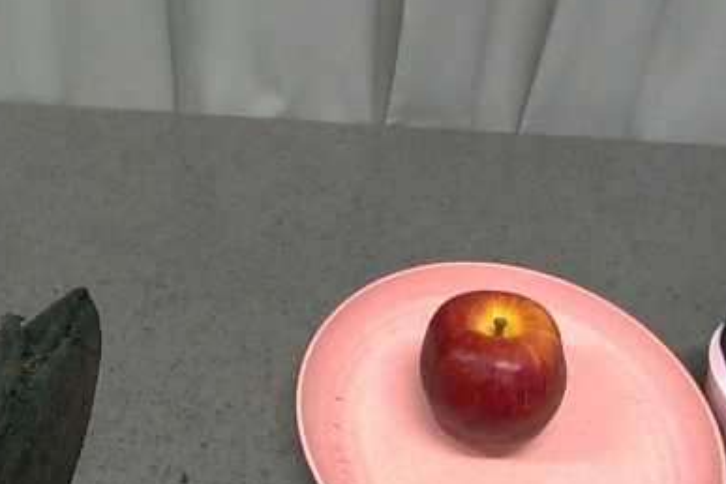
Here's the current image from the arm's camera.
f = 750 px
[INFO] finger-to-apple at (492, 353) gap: 28.4 centimeters
